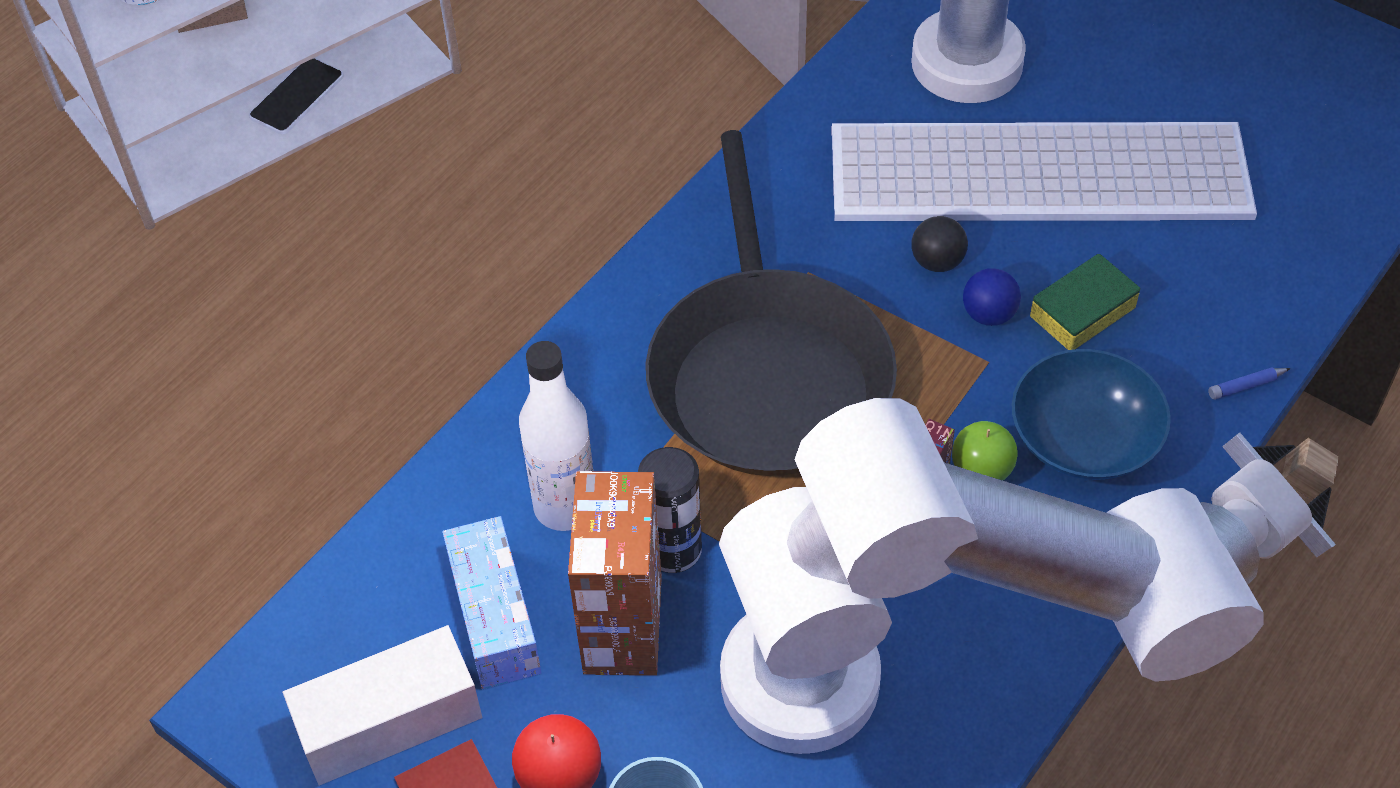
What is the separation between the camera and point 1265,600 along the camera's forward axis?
97.48 inches

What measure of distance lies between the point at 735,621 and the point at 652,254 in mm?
439

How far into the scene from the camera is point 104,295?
281.5 centimetres

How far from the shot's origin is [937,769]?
5.404ft

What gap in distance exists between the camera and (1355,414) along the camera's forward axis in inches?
103.74

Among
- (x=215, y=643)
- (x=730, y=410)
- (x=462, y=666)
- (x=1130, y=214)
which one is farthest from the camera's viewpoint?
(x=215, y=643)

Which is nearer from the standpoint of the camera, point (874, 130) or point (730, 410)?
point (730, 410)

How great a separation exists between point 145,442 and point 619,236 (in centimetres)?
73.8

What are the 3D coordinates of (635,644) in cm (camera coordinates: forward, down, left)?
(165.9, 21.5, 5.5)

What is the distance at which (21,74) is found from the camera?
121.58 inches

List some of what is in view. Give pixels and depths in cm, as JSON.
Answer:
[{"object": "ball", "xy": [991, 297], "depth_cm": 188.4}]

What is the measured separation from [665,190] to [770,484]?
3.825 feet

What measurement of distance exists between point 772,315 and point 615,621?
43.2 cm

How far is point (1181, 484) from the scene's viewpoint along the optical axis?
5.943 feet

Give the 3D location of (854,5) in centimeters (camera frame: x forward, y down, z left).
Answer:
(314.0, -63.1, -25.1)

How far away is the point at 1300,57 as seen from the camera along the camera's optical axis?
7.014 feet

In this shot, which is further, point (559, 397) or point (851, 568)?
point (559, 397)

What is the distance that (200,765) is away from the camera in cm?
168.7
